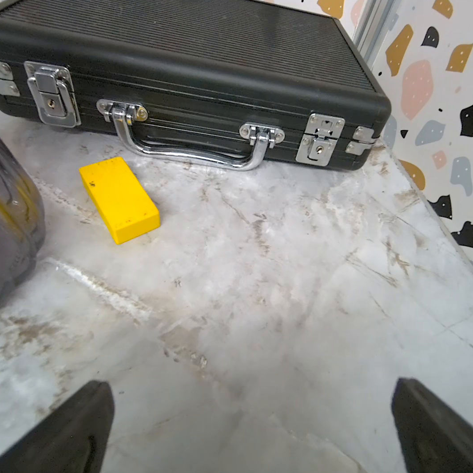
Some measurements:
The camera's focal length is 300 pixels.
How much up-down offset separates the yellow block from the TCP's approach line in the tool frame (centimeters)? Round it. Format: JSON Positive means down. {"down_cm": -1}
Up-down offset from the TCP line to the black case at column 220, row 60, per the wrist camera (centimeters)? Round it. Format: JSON Count down as positive. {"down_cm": -9}
Lateral offset direction of the black case relative to the TCP: left or right? Format: JSON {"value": "left"}
is the gripper right of the yellow block
Format: JSON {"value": true}
Work out how far the yellow block is from the camera's viewpoint. In centimeters, please. Round it. Format: JSON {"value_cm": 19}
How far must I push the gripper forward so the fingertips line up with the black case (centimeters)? Round it. Format: JSON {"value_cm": 18}
